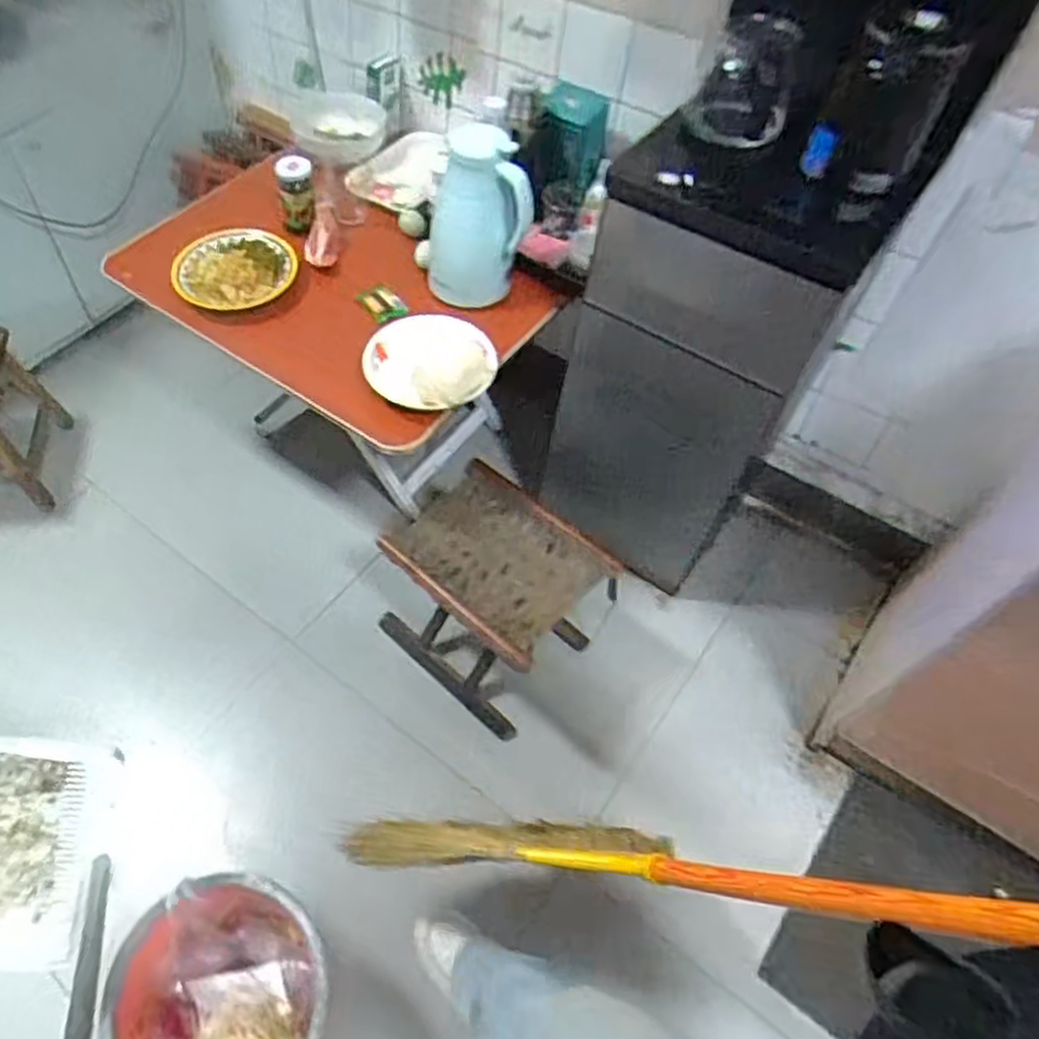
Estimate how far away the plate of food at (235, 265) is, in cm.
121.3
